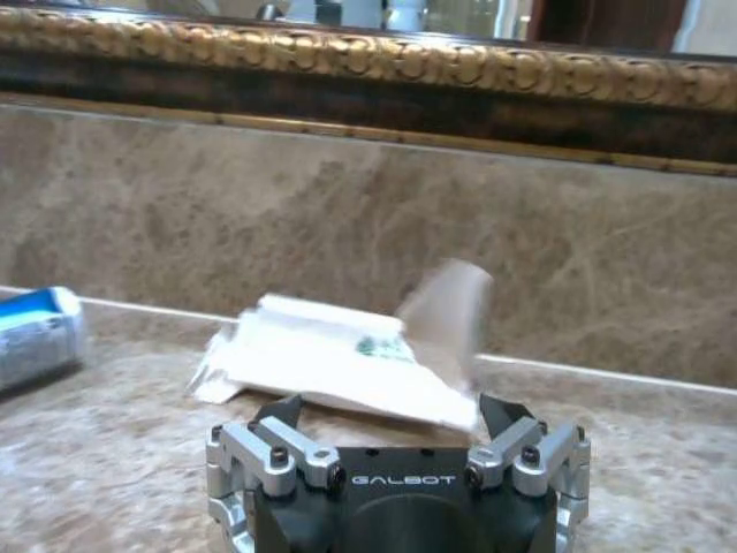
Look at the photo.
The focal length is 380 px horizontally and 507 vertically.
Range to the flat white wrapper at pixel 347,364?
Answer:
approximately 235mm
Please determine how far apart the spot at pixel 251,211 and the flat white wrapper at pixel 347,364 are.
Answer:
approximately 138mm
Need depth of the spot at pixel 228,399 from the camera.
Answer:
approximately 233mm
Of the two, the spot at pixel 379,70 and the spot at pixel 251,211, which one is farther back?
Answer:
the spot at pixel 251,211
